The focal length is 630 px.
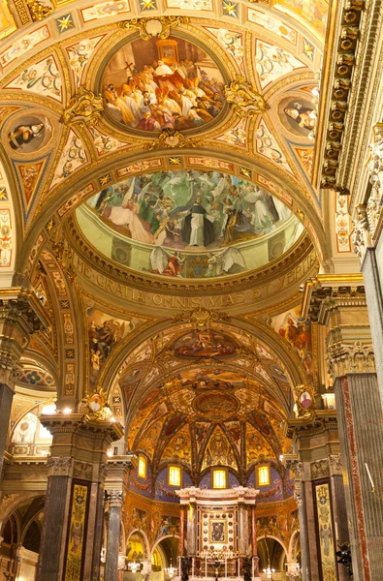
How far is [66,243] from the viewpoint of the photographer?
20781 mm

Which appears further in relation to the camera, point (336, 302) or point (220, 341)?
point (220, 341)

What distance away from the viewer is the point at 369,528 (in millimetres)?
10398

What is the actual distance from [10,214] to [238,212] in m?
11.8

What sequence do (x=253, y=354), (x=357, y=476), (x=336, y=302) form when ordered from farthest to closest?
(x=253, y=354) > (x=336, y=302) > (x=357, y=476)

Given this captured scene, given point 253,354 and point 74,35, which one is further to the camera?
point 253,354

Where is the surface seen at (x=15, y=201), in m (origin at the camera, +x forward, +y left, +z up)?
(14.62, 4.12, 2.07)

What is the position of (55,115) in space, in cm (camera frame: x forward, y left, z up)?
(1406, 305, 393)

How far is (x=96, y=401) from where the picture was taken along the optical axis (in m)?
22.3

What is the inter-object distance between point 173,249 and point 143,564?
19.0m

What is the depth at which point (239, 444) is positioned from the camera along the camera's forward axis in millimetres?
38469

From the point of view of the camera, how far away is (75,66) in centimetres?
1316

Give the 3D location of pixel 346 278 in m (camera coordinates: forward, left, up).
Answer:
(13.22, -3.28, 0.26)

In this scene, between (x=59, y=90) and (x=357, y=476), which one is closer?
(x=357, y=476)

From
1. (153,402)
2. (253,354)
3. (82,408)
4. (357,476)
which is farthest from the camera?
(153,402)

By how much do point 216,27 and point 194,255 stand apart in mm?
13646

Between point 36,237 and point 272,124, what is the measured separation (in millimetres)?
6177

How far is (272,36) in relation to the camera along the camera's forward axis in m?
11.8

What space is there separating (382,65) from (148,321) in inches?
708

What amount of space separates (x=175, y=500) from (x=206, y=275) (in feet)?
58.2

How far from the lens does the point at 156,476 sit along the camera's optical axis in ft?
121

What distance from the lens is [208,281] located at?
984 inches

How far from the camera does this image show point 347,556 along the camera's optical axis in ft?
47.9
